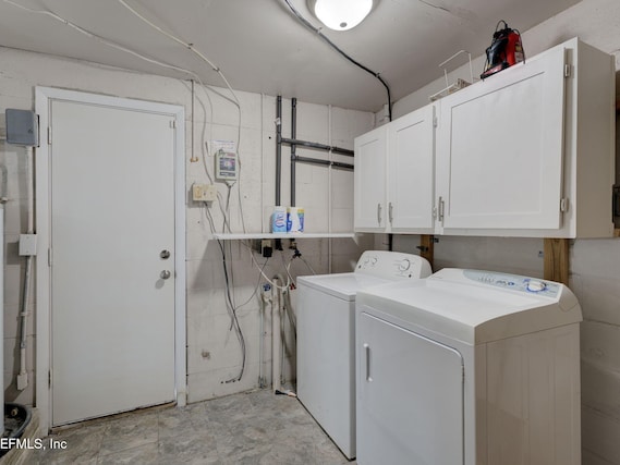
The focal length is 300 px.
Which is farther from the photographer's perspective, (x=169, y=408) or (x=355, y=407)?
(x=169, y=408)

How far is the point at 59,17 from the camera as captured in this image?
1.52 m

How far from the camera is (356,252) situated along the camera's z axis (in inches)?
113

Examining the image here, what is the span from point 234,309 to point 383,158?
5.37ft

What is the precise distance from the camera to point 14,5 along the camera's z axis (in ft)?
4.68

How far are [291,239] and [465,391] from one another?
1.73 m

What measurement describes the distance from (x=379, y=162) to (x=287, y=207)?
0.81 meters

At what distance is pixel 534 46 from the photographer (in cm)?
171

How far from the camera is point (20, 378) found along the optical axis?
1.76 metres

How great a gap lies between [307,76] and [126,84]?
1.28 meters

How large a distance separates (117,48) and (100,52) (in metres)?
0.15

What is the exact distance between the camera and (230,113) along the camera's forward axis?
7.76 feet

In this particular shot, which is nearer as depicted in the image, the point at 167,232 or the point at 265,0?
the point at 265,0

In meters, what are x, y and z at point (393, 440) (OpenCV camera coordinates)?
(0.38, 0.95, 1.40)

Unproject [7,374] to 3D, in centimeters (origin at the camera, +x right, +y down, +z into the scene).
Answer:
(-188, 88, 177)

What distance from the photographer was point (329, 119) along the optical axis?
2.75m

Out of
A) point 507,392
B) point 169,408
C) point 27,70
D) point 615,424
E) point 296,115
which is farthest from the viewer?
point 296,115

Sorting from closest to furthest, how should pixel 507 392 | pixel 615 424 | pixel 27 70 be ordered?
pixel 507 392
pixel 615 424
pixel 27 70

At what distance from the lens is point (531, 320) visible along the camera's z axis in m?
1.18

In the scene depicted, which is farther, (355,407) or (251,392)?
(251,392)

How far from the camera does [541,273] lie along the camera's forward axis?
5.47ft

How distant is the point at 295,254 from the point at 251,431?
1310mm

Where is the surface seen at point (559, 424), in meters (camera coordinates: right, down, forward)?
(1.01, 0.78, 1.27)
